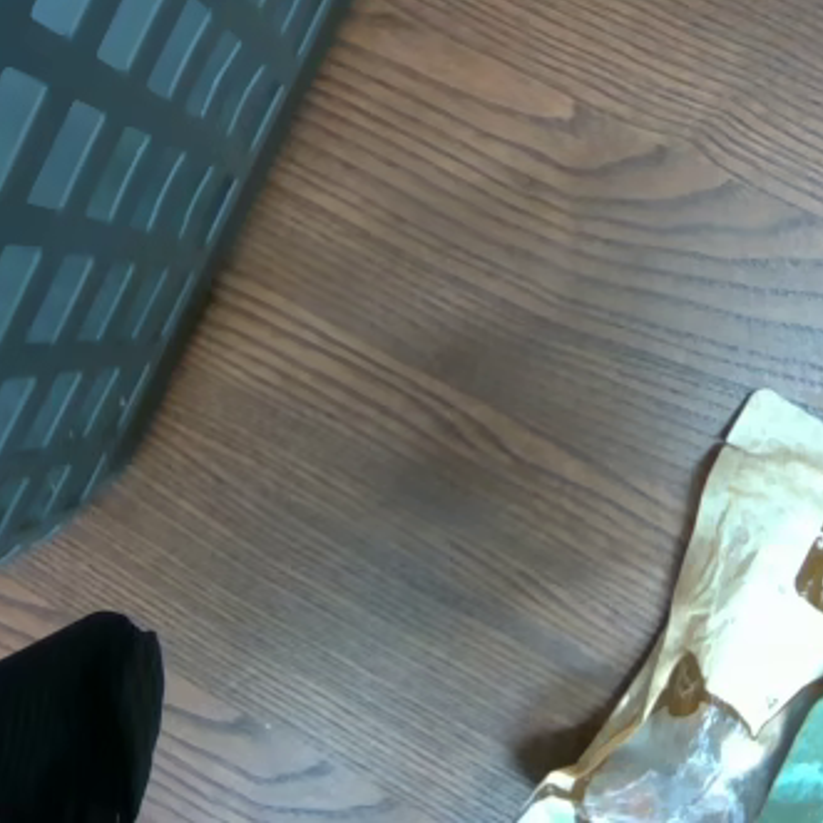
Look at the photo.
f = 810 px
Query: How far forward is the snack bag at (819, 528), measured from the fingertips along where the gripper points?
A: 181mm B: 306mm
Result: A
Query: how far sideways is the snack bag at (819, 528) from the tool tip
A: 109mm left B: 109mm right
Result: B
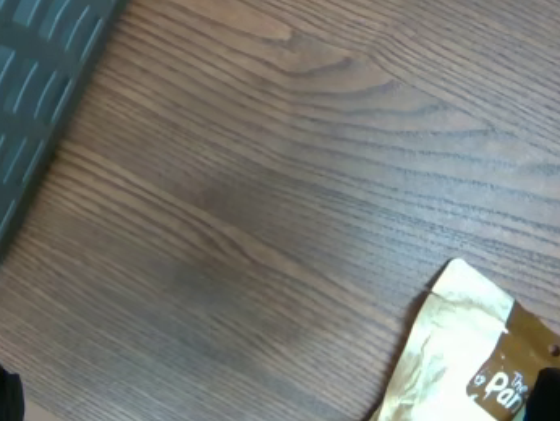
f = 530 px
Query: How far forward is the snack bag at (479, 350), measured from the fingertips along where the gripper points?
A: 164mm B: 284mm C: 95mm D: 490mm
Result: A
Query: how far sideways is the snack bag from the tool tip
A: 124mm right B: 124mm left
Result: A
